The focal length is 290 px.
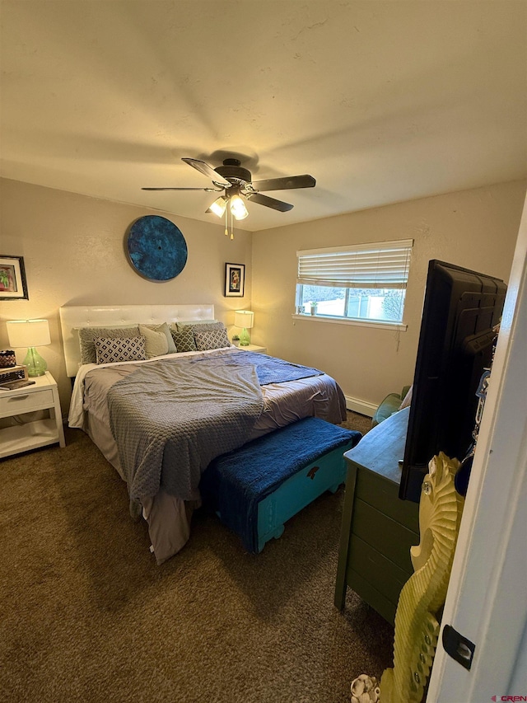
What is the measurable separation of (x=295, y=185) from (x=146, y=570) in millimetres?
2376

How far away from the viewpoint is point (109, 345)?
112 inches

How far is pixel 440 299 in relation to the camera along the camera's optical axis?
64 cm

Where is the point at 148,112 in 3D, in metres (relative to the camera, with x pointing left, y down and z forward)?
(0.60, -1.25, 1.51)

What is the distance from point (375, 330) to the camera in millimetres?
3186

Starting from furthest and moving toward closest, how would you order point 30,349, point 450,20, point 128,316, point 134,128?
point 128,316 → point 30,349 → point 134,128 → point 450,20

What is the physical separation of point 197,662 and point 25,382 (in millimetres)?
2360

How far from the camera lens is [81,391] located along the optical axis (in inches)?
104

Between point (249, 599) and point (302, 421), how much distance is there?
1151mm

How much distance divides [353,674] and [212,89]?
2556 millimetres

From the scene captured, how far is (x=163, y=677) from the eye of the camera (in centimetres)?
109

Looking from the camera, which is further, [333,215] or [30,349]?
[333,215]

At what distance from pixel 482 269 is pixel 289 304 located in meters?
2.17

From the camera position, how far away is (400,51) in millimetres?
1104

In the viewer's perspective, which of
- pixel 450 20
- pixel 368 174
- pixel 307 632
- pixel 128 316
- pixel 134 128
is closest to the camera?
pixel 450 20

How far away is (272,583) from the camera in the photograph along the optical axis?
1.45m

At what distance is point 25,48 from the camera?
1.15 metres

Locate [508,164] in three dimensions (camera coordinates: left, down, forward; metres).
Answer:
(-1.67, -1.28, 1.97)

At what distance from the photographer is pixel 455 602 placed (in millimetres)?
441

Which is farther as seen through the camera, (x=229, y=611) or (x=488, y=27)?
(x=229, y=611)

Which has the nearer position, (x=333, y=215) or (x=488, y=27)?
(x=488, y=27)

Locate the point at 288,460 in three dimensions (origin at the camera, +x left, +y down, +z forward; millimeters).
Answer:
(-150, 650, 1722)

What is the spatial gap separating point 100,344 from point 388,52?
2.90 metres
